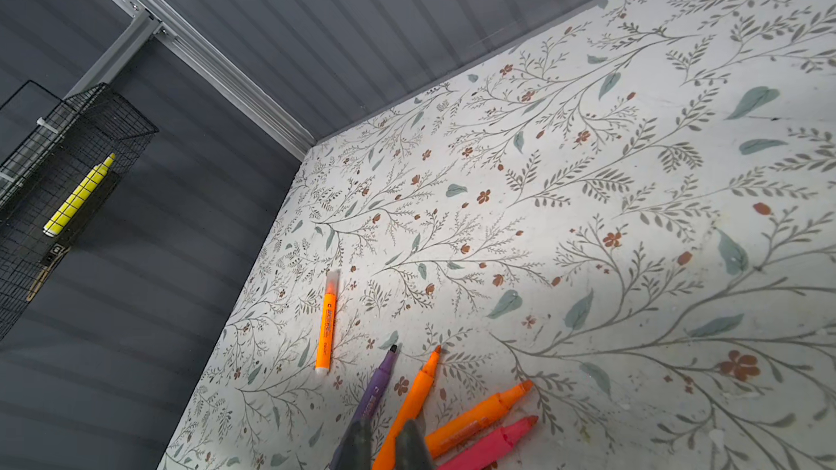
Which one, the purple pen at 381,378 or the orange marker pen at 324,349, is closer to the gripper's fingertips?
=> purple pen
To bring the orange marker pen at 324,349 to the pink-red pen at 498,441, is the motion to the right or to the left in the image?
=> right
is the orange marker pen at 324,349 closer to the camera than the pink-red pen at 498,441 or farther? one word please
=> farther
